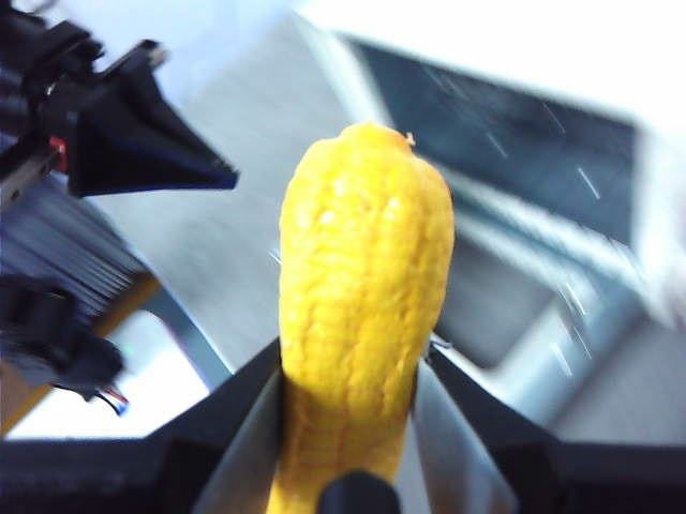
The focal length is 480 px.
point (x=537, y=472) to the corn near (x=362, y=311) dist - 1.8 inches
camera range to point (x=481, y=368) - 16.0 inches
